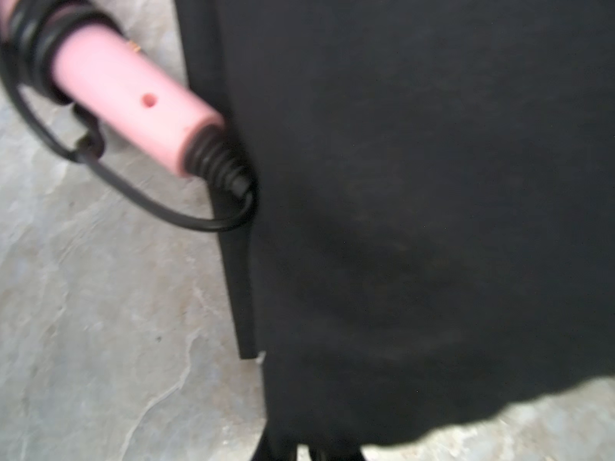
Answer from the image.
The distance between the lens and the surface at (219, 431) is 12.1 cm.
The distance between the lens and the surface at (89, 335) is 12.6 cm.
The distance between the lens and the surface at (128, 76) is 10.6 cm.
The distance between the lens and the surface at (132, 406) is 12.2 cm.
